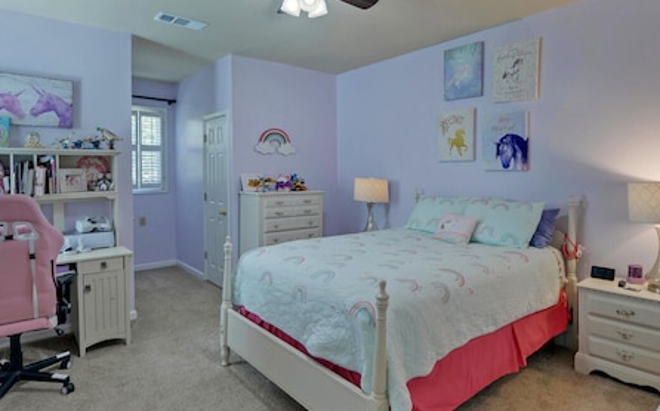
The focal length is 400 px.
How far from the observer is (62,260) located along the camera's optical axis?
117 inches

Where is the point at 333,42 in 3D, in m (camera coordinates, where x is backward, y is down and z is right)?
(-3.93, -1.64, 0.04)

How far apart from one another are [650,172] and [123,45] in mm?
4459

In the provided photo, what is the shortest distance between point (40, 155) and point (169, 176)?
2713 mm

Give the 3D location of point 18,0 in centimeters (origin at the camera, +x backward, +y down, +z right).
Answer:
(-305, -156, -236)

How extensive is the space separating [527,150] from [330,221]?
2.69 meters

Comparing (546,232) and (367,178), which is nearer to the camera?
(546,232)

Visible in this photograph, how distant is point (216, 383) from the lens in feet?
8.70

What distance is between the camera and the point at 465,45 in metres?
3.74

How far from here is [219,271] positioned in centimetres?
481

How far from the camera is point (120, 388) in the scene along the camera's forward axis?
2613 mm

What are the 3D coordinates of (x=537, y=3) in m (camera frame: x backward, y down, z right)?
(-3.00, -1.59, 1.64)

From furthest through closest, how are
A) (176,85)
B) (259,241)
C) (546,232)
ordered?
(176,85)
(259,241)
(546,232)

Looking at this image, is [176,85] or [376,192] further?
[176,85]

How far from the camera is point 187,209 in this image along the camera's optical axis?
18.8ft

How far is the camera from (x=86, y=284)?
3.06 metres

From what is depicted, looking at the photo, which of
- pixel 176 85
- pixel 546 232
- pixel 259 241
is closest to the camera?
pixel 546 232

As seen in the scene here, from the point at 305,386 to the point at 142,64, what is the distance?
439 centimetres

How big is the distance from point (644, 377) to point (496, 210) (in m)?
1.43

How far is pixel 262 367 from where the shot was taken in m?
2.47

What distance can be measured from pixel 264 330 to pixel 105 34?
3046 mm

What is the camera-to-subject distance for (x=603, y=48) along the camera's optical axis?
288 centimetres

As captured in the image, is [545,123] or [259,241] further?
[259,241]
